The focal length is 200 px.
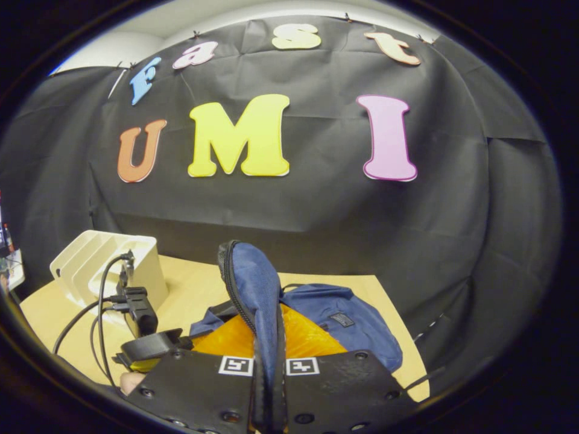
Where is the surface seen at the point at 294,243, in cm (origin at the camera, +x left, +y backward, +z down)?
(-1.7, -60.4, 9.1)

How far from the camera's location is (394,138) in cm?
46.9

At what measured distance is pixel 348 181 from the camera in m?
0.532

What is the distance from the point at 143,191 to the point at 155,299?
51.7 cm

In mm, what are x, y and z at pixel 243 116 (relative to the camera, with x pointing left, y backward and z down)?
(135, -557, -377)

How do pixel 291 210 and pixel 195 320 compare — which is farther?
pixel 291 210

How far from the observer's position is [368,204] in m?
0.539

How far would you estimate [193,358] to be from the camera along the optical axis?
2.19 inches

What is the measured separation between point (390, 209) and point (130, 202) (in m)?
0.983

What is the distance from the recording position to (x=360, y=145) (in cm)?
50.4

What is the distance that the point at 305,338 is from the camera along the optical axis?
92mm

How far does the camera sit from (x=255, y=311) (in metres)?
0.114

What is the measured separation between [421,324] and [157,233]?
3.846ft

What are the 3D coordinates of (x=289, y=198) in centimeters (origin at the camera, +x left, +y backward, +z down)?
(-0.2, -57.5, -6.4)

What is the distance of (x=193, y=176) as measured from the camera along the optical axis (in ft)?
2.034

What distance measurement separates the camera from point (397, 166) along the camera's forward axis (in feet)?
1.592

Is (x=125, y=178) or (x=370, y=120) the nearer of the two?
(x=370, y=120)

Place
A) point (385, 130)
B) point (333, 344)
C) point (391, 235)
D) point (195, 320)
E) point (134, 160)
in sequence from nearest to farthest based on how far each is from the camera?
point (333, 344) < point (195, 320) < point (385, 130) < point (391, 235) < point (134, 160)

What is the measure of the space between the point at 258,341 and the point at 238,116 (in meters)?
0.670

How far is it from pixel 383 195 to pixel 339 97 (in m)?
0.364

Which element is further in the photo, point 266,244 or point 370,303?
point 266,244

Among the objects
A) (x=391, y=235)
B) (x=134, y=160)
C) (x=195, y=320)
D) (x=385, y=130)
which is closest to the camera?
(x=195, y=320)

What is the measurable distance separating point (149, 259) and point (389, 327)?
0.620m
